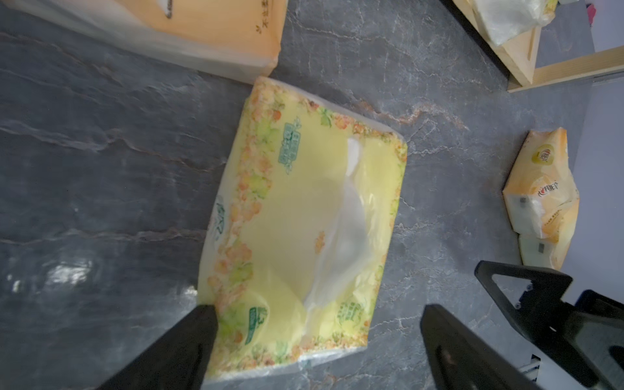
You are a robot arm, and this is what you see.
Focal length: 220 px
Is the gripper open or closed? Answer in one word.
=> Open
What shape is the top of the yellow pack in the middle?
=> It is roughly rectangular.
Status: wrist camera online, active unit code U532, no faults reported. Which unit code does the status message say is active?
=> The active unit code is U532.
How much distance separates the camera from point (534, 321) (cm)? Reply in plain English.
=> The camera sees point (534, 321) at a depth of 19.1 centimeters.
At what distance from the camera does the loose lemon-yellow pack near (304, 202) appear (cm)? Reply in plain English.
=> The range from the camera to the loose lemon-yellow pack near (304, 202) is 9.9 centimeters.
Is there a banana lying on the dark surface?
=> No, there isn't.
